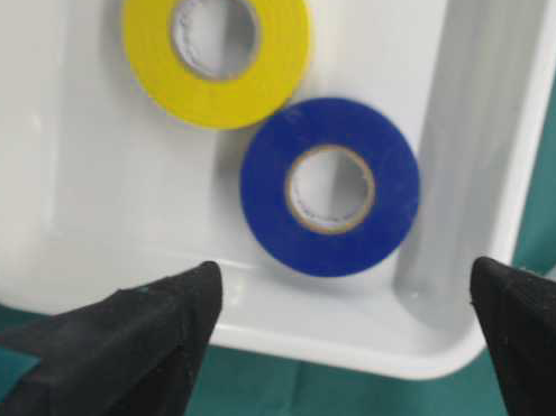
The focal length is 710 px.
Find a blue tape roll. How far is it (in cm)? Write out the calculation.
Location: (309, 125)
Edges: (240, 187), (419, 187)
Size in the image = 419 − 240 = 179 px
Real size ≈ 7.3 cm
Depth = focal length × real size / size in the image = 710 × 7.3 / 179 = 29.0 cm
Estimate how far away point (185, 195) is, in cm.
31.5
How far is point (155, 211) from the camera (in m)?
0.317
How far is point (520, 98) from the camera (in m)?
0.261
